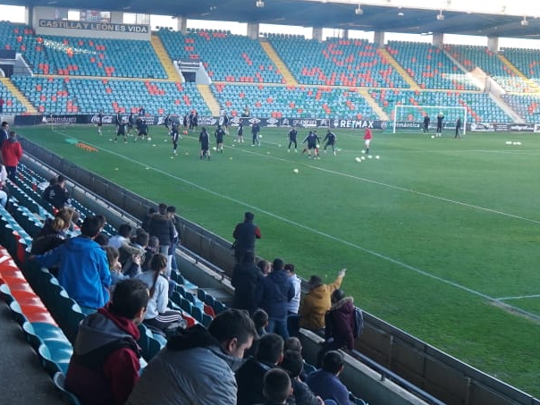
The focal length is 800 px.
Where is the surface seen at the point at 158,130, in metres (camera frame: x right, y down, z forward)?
(-6.12, -3.94, 43.39)

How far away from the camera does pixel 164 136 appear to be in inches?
1582

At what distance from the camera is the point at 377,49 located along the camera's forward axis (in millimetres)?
62012

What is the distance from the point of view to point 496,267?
15.6m

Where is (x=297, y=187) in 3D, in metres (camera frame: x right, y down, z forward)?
(0.82, -0.49, 24.81)

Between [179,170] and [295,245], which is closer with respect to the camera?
[295,245]

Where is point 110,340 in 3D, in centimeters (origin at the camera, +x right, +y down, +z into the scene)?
(-78, 67, 389)

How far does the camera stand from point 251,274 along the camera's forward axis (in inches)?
397

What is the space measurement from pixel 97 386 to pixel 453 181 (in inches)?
981

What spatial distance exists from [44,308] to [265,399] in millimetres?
1886

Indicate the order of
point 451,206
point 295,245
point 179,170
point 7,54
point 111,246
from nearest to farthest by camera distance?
point 111,246
point 295,245
point 451,206
point 179,170
point 7,54

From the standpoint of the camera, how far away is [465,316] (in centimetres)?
1250

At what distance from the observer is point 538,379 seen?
32.8 ft

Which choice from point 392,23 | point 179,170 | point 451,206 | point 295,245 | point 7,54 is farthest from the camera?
point 392,23

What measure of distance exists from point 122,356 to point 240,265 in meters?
6.61

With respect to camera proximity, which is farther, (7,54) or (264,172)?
(7,54)

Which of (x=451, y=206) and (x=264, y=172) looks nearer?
(x=451, y=206)

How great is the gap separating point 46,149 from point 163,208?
18466mm

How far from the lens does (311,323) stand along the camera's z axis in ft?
34.2

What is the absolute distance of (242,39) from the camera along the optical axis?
59.0 meters

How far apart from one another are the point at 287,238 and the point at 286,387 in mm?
12656

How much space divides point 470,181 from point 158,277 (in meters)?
20.7

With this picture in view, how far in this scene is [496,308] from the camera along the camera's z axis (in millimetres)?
12965
